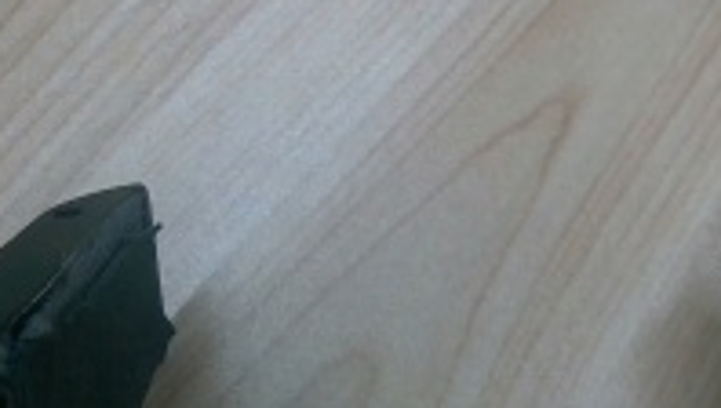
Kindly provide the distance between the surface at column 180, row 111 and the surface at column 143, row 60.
~1.2 cm.
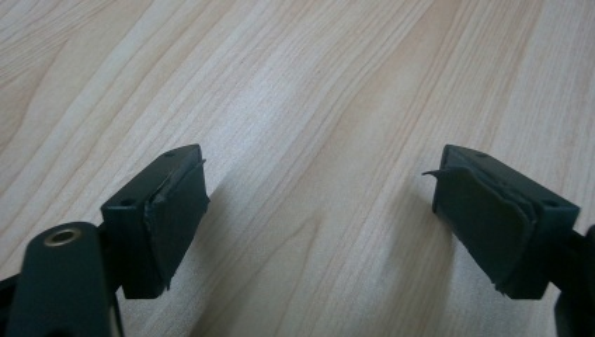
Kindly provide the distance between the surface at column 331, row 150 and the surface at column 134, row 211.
~6.9 cm.
